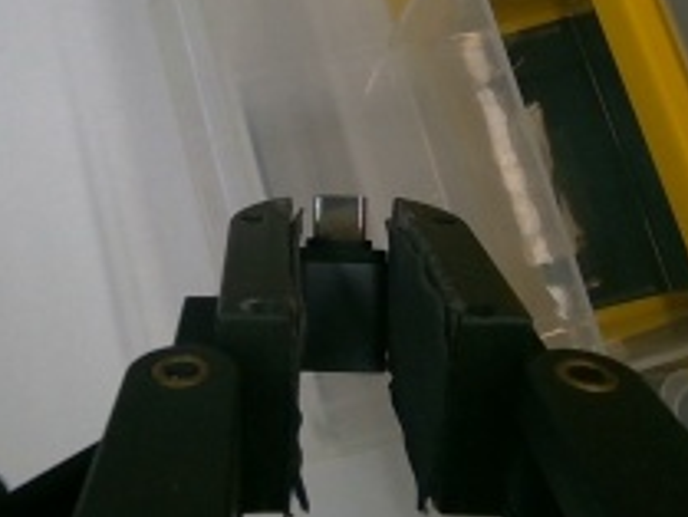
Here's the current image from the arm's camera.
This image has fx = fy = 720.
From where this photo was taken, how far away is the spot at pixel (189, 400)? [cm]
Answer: 6.0
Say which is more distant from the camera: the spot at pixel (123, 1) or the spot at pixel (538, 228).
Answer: spot at pixel (123, 1)
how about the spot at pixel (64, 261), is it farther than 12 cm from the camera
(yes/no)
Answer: Yes.
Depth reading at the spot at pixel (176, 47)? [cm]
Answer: 15.9
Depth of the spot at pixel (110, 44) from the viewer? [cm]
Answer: 25.6
